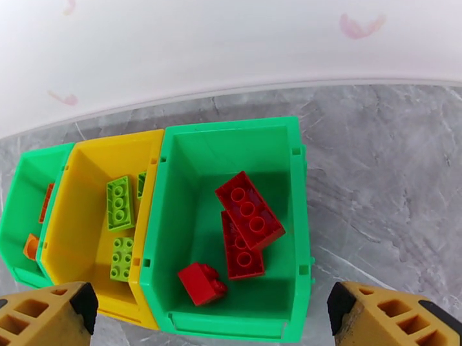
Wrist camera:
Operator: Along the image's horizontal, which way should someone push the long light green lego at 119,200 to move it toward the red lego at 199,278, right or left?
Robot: right
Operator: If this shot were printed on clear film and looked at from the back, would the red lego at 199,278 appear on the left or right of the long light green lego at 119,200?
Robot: left
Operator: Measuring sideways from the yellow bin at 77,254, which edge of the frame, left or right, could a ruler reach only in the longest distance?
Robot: right
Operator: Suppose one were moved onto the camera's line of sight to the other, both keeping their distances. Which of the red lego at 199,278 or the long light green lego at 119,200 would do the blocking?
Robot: the red lego
